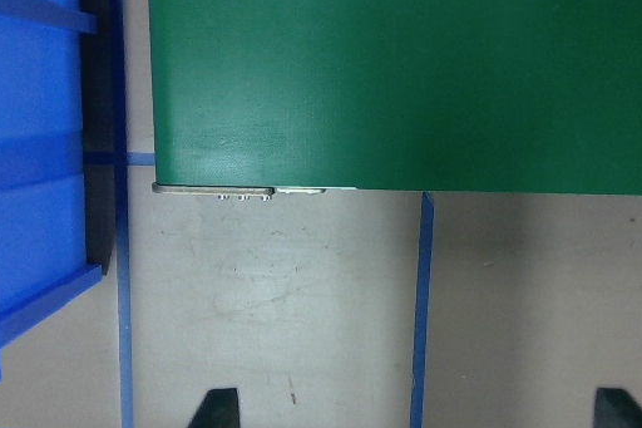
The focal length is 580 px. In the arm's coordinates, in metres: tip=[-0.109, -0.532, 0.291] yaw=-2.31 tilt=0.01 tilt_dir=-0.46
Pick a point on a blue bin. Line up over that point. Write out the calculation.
Blue bin: pixel (29, 251)
Going straight down, the gripper lands at: (396, 222)
Gap right in the image ~ -0.242 m
Gap up in the image ~ 0.000 m
Image right, in the arm's axes = (cos(yaw), sin(yaw)) = (cos(-2.31), sin(-2.31)) = (-0.674, -0.739)
Image up, in the arm's axes = (-sin(yaw), cos(yaw)) = (0.739, -0.674)
Move = gap right * image right + gap up * image up = -0.242 * (-0.674, -0.739) + 0.000 * (0.739, -0.674) = (0.163, 0.179) m
Target = tip + move = (-0.109, -0.532) + (0.163, 0.179) = (0.054, -0.353) m
Distance to move = sqrt(0.163**2 + 0.179**2) = 0.242 m
Lined up to begin with (within 0.02 m)? 0.242 >= 0.02, so no
